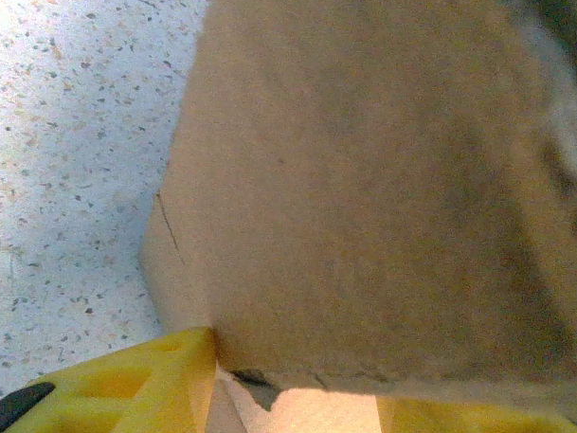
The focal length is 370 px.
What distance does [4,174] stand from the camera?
13.6cm

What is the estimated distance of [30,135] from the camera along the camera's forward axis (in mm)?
143

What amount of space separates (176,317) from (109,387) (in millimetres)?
59

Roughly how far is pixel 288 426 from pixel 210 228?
0.459ft

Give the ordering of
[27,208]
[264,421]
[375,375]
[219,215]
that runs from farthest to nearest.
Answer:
[264,421], [27,208], [219,215], [375,375]

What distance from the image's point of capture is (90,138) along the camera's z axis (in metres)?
0.153

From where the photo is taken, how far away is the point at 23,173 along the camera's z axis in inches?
5.50

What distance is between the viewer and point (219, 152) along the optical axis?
0.074 m

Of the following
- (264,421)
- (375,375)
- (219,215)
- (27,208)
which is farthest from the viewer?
(264,421)

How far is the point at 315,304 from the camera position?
0.062m

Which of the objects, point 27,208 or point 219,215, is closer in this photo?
point 219,215

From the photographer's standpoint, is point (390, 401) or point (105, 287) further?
point (105, 287)

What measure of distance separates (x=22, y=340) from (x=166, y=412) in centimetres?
10.5

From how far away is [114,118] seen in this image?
15.9cm

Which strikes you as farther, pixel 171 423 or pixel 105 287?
pixel 105 287

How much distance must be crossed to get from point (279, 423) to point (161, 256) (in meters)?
0.109

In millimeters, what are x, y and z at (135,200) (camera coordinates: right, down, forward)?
(-66, -7, 159)

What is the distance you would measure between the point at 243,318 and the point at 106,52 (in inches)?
5.61

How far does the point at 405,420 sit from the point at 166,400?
43mm

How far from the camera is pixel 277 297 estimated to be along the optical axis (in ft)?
0.228

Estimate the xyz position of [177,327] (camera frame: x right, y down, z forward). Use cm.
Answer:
(-4.0, 4.0, 13.2)

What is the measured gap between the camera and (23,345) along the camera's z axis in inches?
5.23

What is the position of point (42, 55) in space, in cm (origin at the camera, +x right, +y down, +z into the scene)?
(-10.0, -6.6, 14.8)
